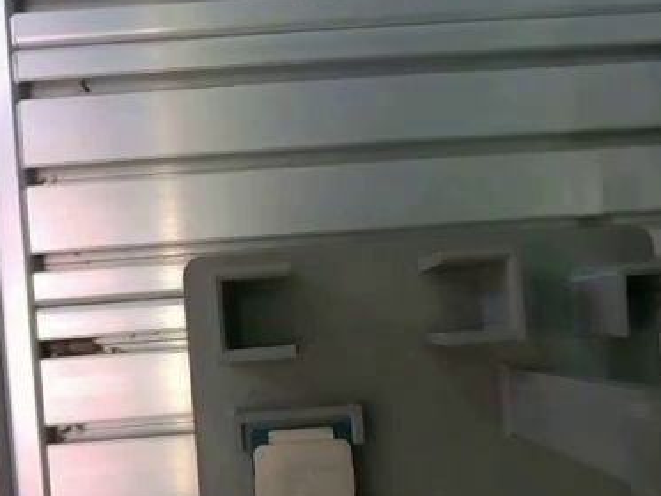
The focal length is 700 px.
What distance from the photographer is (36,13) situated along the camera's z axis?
0.327 metres

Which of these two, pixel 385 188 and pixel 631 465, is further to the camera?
pixel 385 188

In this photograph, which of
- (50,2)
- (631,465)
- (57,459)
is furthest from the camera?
(50,2)

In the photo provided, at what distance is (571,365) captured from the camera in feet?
1.072

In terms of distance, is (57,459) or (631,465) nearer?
(631,465)

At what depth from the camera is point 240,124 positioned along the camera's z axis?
330mm

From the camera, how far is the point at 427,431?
31.7 centimetres

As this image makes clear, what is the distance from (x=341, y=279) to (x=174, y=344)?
0.270 feet

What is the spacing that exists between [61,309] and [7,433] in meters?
0.063

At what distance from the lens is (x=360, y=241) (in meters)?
0.329

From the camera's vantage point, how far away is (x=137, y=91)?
0.328 metres

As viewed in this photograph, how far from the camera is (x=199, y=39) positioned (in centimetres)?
33.2

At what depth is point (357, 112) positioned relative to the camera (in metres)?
0.335

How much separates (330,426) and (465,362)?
0.069 meters

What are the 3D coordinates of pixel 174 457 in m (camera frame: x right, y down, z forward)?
(-0.072, 0.097, 0.312)

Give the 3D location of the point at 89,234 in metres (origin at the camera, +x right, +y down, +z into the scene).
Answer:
(-0.111, -0.006, 0.319)

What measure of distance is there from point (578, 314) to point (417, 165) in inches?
3.94

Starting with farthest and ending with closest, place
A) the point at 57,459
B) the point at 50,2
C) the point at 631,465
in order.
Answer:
the point at 50,2
the point at 57,459
the point at 631,465

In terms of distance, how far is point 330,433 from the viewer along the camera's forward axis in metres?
0.300

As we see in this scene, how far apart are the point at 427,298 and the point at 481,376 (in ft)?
0.143

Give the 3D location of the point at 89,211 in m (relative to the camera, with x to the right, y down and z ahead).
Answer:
(-0.111, -0.017, 0.320)

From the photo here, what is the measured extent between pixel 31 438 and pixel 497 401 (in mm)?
216
